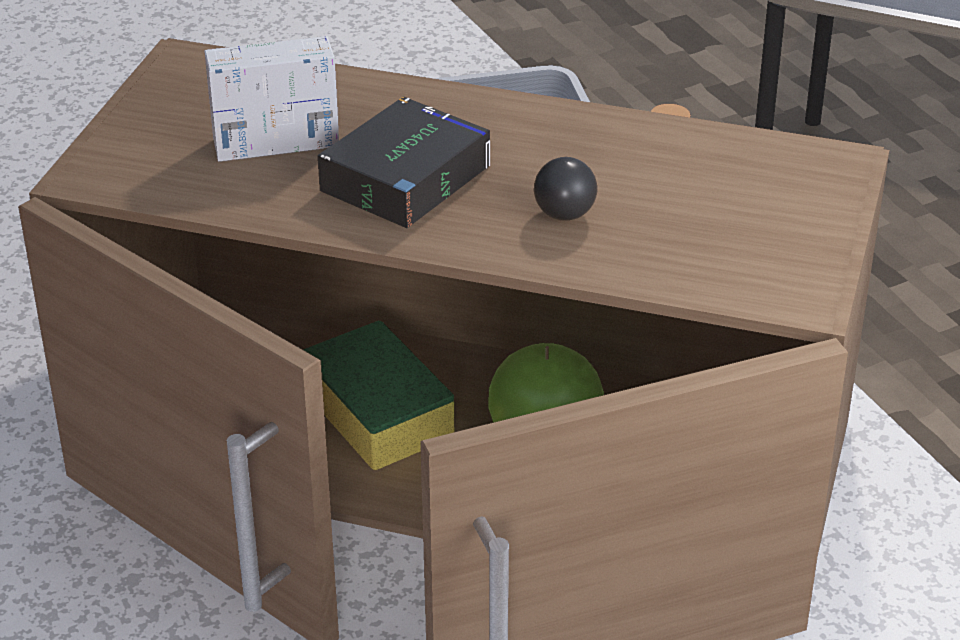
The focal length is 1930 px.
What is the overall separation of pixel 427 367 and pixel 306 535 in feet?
0.980

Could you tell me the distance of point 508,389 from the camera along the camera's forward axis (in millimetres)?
1340

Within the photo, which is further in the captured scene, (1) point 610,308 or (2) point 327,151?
(1) point 610,308

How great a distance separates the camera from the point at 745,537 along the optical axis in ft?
3.853

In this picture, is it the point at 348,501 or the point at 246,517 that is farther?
the point at 348,501

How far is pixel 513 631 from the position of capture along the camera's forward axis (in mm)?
1148

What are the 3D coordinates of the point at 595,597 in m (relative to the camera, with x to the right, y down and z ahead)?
(0.069, 0.166, 1.157)

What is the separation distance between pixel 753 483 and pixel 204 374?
33.7 centimetres

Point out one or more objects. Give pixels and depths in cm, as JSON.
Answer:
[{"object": "ball", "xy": [565, 188], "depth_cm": 118.5}]

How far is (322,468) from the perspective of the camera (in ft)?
3.778

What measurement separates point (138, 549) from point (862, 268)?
0.521m

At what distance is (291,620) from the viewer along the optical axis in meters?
1.248

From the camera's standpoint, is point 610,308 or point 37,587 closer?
point 37,587

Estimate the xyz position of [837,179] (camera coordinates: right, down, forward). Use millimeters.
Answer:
(231, -91, 1249)

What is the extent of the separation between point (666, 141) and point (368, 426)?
285 millimetres

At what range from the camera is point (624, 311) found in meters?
1.419

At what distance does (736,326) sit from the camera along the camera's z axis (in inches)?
44.81

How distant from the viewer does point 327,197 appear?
123.4cm
